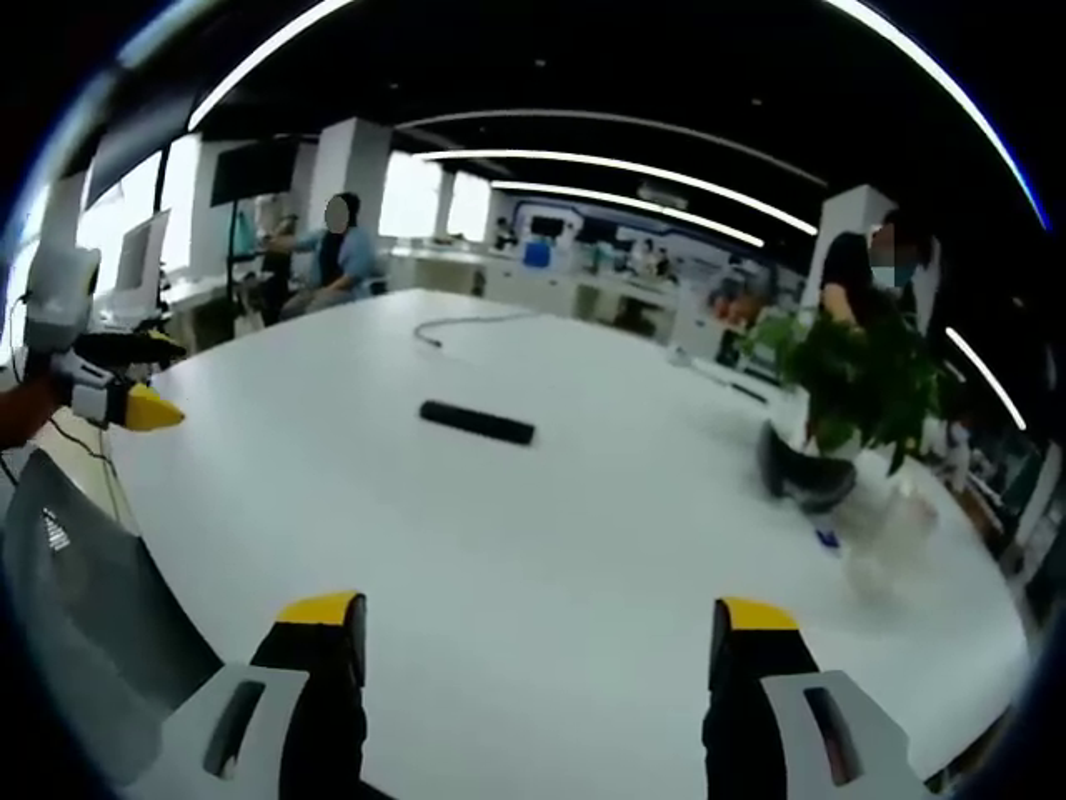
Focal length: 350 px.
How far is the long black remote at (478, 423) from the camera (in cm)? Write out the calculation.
Real size ≈ 14.9 cm
Edges: (420, 409), (532, 436)
Apparent size = √((532 - 420)² + (436 - 409)²) = 115 px
Depth = focal length × real size / apparent size = 350 × 14.9 / 115 = 45.3 cm
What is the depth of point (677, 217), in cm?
405.0
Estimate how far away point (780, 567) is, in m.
0.294
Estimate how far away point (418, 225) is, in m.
4.153
